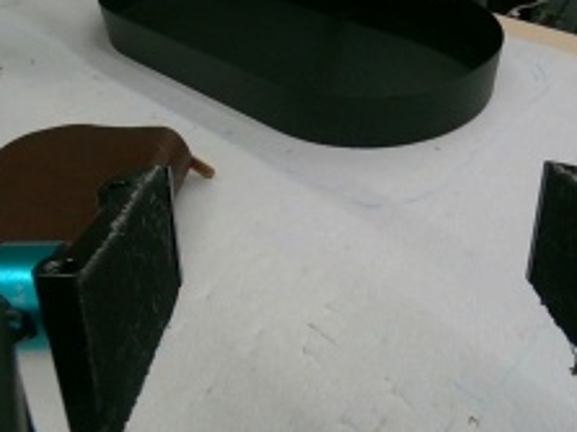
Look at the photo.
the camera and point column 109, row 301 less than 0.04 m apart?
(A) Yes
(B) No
B

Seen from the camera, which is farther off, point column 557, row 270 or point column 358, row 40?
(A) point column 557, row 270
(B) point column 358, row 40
B

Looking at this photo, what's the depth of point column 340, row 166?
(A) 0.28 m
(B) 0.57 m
A

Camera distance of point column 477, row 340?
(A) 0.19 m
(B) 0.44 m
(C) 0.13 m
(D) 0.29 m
A

